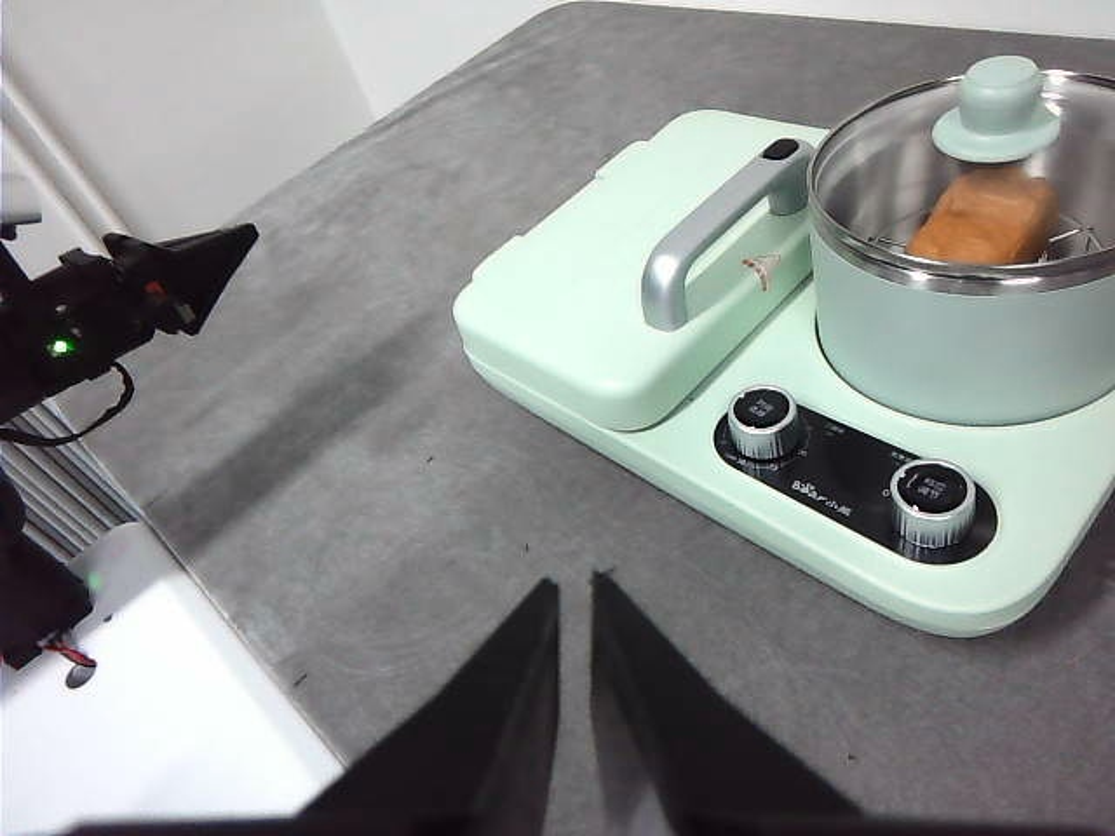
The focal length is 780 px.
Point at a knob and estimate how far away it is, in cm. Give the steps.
Position in the image: (931, 492)
Edge pixels: (932, 460), (932, 547)
Size in pixels = 547 − 460 = 87 px
True size ≈ 3.7 cm
Distance from the camera = focal length × true size ÷ size in pixels = 780 × 3.7 ÷ 87 = 33.2 cm
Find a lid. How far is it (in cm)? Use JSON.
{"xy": [880, 173], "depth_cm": 38.4}
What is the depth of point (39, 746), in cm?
44.9
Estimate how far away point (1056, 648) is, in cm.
34.3
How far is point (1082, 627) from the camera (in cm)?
34.6
